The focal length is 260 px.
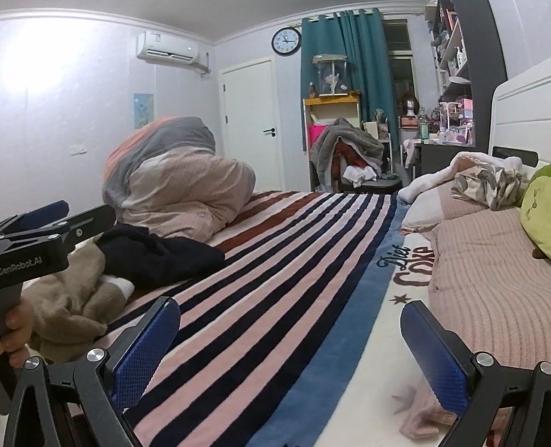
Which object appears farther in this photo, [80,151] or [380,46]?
[380,46]

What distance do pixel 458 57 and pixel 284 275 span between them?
1766 millimetres

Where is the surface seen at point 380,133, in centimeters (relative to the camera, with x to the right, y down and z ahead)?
(115.0, -99.0, 261.8)

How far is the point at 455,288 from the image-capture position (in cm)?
36.1

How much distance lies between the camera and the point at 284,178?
3.532 m

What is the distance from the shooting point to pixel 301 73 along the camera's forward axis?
2916 mm

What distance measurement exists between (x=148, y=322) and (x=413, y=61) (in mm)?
3452

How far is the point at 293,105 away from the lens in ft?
10.491

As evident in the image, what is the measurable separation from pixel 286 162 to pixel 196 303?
312.6 centimetres

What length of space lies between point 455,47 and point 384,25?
1.577m

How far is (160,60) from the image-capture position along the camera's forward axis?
8.546 feet

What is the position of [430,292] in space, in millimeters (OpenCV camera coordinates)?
(300, 136, 438)

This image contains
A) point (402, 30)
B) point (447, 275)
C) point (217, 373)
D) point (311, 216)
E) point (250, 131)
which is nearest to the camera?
point (217, 373)

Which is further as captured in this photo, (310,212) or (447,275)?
(310,212)

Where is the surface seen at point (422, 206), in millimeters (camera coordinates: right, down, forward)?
(517, -61, 824)

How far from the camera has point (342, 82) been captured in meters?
2.638

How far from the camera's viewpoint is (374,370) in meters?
0.299

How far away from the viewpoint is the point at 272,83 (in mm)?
3230

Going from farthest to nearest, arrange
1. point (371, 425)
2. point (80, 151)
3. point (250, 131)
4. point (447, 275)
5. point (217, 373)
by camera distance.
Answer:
point (250, 131), point (80, 151), point (447, 275), point (217, 373), point (371, 425)

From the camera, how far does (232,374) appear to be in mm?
323

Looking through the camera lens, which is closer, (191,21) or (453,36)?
(453,36)

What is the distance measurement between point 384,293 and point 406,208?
26.46 inches

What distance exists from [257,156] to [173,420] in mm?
3596
